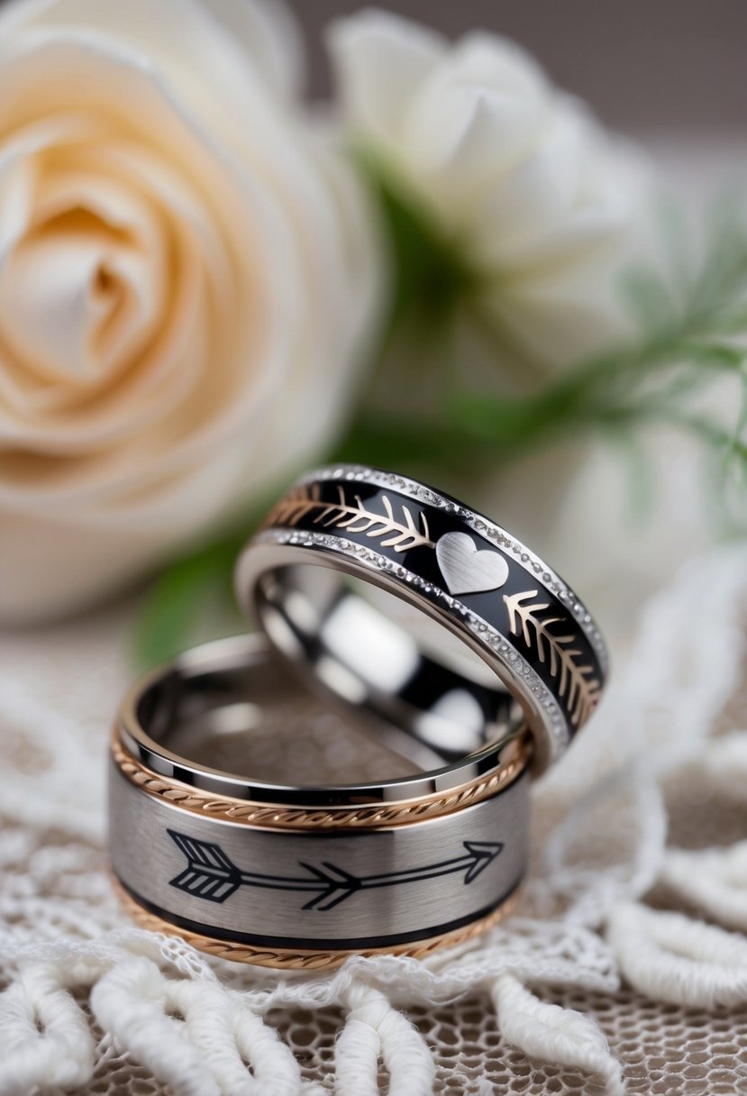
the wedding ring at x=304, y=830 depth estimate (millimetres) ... 87
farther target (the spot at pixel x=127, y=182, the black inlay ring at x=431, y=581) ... spot at pixel x=127, y=182
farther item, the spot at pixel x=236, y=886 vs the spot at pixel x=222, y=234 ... spot at pixel x=222, y=234
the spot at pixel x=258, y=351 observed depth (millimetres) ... 117
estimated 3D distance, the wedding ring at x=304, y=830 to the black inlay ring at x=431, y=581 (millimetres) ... 14
